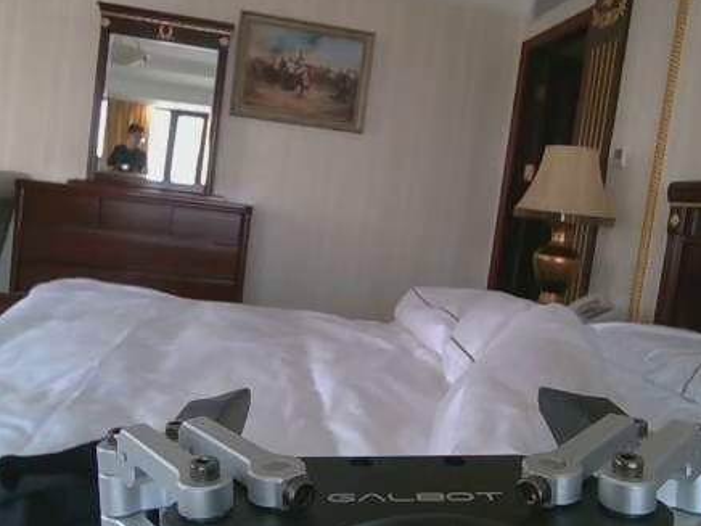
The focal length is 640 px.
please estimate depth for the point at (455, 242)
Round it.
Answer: about 400 centimetres
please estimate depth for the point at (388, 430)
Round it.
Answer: about 97 centimetres
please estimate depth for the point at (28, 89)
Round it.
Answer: about 347 centimetres
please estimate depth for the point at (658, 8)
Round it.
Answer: about 259 centimetres
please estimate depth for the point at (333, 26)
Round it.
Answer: about 372 centimetres
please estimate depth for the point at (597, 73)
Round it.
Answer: about 298 centimetres
